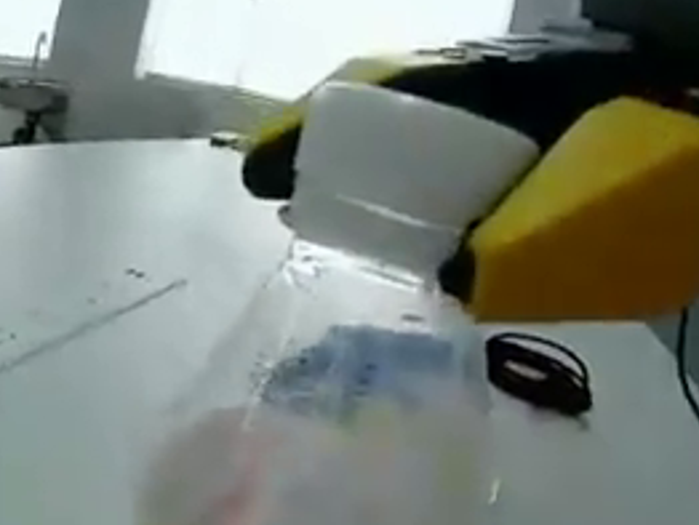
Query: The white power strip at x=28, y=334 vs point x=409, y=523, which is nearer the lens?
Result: Point x=409, y=523, by the look of it.
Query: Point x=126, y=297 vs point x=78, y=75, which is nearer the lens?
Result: Point x=126, y=297, by the look of it.
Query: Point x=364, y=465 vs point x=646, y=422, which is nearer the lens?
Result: Point x=364, y=465, by the look of it.
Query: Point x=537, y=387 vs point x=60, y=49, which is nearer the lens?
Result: Point x=537, y=387, by the look of it.
